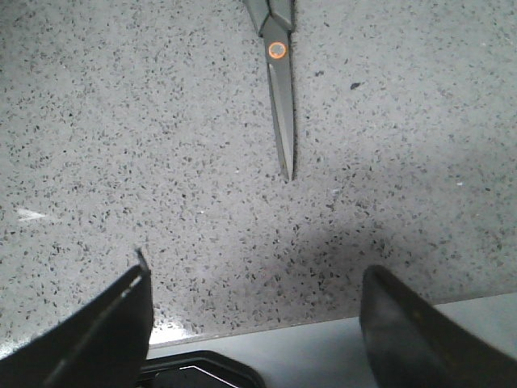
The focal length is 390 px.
[request] Based on this wrist cam shot, is the orange pivot located at (277, 50) left of where the TCP is now? True or false?
[reply] false
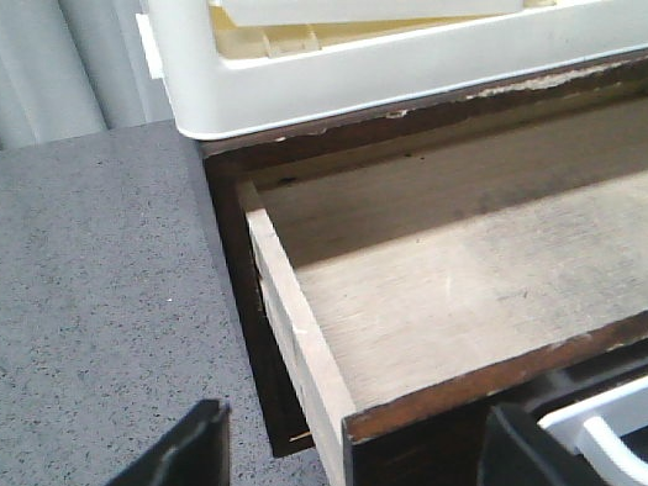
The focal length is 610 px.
[request] Based on this wrist cam shot, is the drawer located at (519, 259) left of where the TCP is now? True or false?
[reply] false
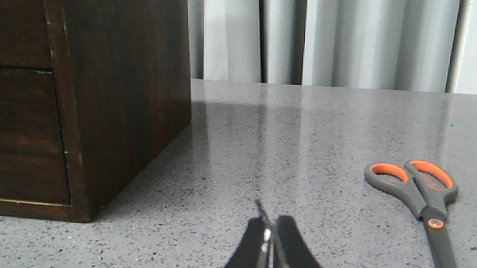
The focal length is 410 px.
[request] Based on this wrist cam shot, is the scissors located at (426, 214) left of where the TCP is now? True or false?
[reply] false
